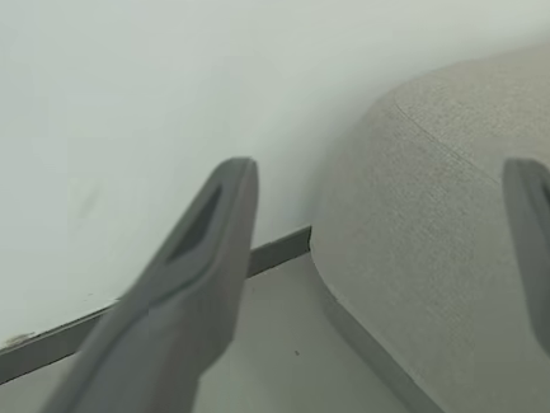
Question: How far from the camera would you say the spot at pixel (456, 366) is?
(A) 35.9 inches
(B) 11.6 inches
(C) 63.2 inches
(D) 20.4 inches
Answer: (D)

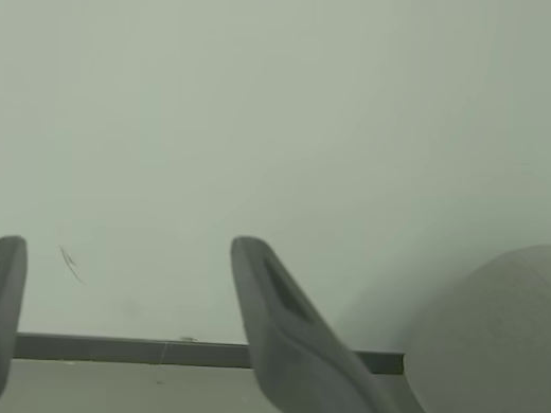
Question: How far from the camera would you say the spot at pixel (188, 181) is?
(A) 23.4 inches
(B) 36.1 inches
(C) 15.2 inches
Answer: (A)

